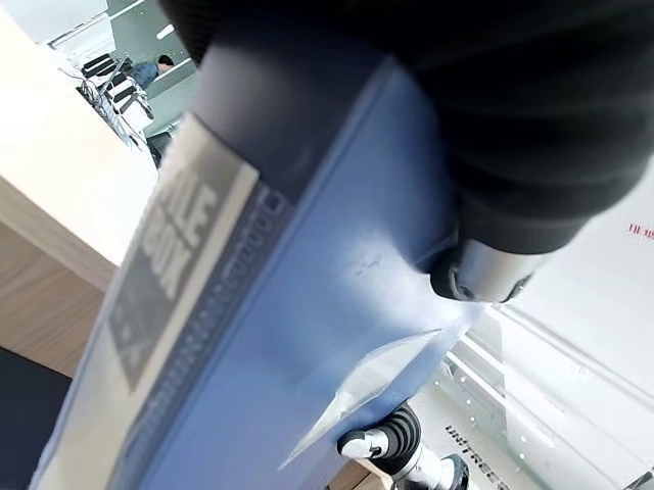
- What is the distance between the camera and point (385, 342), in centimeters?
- 13 centimeters
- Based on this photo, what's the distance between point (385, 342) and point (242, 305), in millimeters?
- 77 millimeters
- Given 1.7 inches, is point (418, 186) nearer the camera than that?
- nope
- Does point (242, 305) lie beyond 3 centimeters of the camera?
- yep
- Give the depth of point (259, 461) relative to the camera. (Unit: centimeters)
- 15 centimeters
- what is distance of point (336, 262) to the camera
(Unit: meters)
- 0.09 meters
